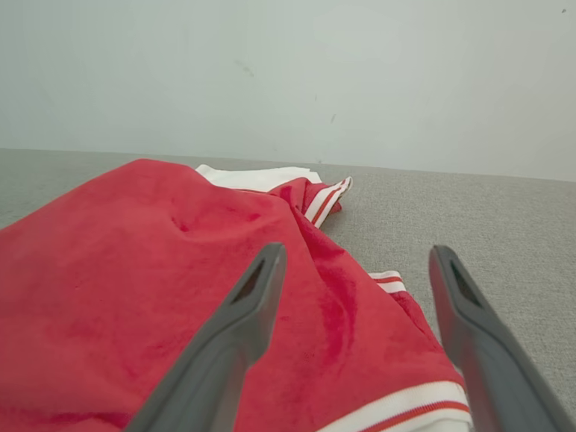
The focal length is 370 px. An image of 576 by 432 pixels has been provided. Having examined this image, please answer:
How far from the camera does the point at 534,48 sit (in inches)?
21.32

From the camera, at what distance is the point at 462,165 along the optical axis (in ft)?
2.208

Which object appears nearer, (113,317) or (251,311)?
(251,311)

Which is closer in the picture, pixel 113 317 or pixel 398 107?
pixel 113 317

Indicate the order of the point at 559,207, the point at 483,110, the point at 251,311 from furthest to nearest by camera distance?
the point at 483,110
the point at 559,207
the point at 251,311

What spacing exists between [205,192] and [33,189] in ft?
0.970

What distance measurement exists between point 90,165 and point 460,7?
0.595 meters

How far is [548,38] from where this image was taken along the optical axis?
20.84 inches

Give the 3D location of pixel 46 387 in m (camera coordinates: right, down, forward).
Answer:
(-0.111, 0.080, 0.194)

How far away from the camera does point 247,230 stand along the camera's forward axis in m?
0.233

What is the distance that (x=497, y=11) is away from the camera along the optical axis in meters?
0.531

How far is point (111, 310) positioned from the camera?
21.9cm

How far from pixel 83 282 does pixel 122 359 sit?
0.172 feet

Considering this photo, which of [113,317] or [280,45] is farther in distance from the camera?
[280,45]

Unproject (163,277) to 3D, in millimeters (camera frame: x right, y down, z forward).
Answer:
(-68, 34, 224)

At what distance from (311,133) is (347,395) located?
59.9cm

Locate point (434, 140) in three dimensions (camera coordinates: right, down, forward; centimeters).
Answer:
(27.8, -14.5, 66.5)

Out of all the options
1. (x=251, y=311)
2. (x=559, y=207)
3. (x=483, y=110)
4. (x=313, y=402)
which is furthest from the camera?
(x=483, y=110)

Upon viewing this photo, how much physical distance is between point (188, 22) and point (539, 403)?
0.742 meters

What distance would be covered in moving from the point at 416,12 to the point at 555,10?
227 millimetres

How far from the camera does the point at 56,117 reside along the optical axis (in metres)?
0.827

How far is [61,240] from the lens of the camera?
0.245 m

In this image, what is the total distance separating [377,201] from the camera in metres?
0.357
